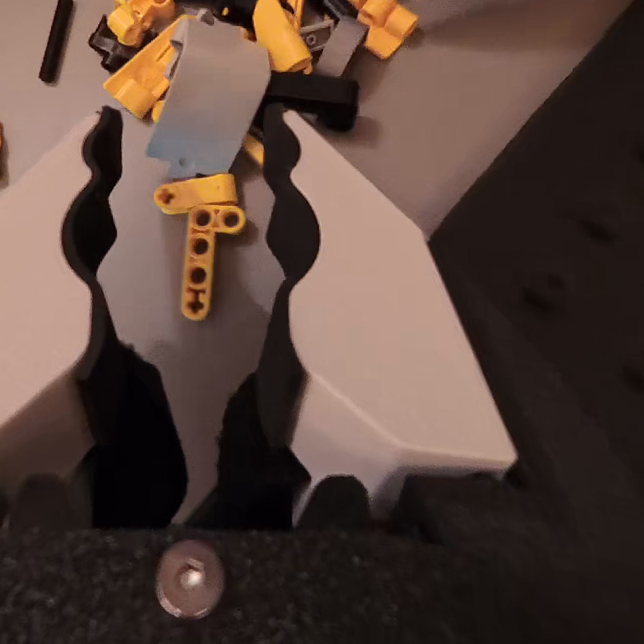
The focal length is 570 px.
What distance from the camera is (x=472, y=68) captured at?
0.543ft

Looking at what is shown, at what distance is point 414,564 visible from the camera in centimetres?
6.0

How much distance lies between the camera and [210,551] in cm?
5.8

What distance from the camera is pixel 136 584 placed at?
0.054m

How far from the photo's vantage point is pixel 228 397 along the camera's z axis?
159 mm

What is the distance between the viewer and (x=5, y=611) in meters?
0.050
